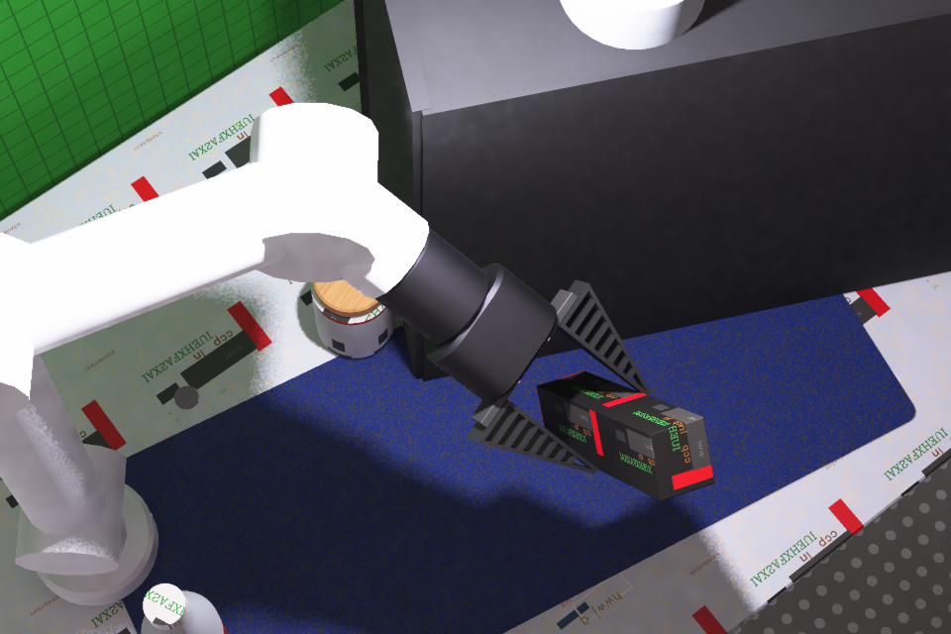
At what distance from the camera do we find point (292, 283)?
1.612 meters

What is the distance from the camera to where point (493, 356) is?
1147 mm

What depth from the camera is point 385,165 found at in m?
1.414

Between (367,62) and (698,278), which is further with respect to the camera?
(698,278)

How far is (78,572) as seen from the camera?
4.658ft

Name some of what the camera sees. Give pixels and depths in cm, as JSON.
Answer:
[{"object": "box", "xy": [629, 434], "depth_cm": 115.1}]

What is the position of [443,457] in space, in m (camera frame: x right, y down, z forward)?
(-0.028, 0.122, 1.555)

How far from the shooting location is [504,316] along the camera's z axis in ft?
3.760

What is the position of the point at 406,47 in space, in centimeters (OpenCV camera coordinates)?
(-4.3, -16.9, 112.2)

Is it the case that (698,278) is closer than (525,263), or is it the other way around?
(525,263)

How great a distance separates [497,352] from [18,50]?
63.8 cm

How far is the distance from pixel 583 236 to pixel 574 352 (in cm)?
26.0

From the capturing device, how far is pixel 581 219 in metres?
1.318

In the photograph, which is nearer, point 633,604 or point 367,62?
point 367,62

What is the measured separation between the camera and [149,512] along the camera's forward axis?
149.8 cm

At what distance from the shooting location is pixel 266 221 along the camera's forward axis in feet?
3.506

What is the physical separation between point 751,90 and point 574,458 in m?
0.270

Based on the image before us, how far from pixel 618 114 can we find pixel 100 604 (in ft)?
2.102
